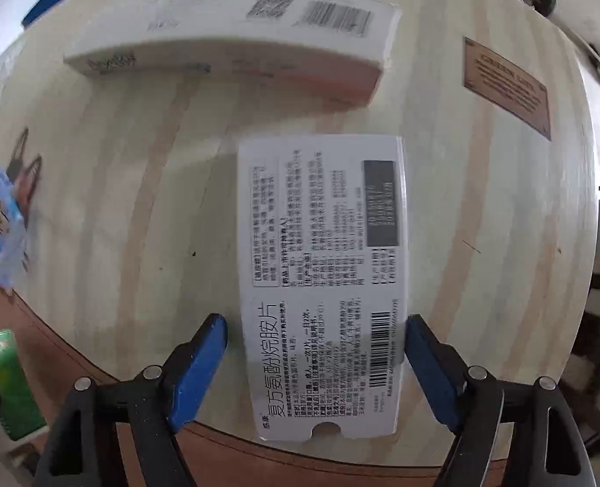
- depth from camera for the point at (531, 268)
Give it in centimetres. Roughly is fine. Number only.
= 10
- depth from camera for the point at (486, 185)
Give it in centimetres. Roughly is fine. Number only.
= 11
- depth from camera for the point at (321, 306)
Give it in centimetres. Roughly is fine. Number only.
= 9
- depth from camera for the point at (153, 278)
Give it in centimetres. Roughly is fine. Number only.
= 12
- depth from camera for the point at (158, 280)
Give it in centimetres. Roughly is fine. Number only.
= 12
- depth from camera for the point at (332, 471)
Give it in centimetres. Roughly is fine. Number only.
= 11
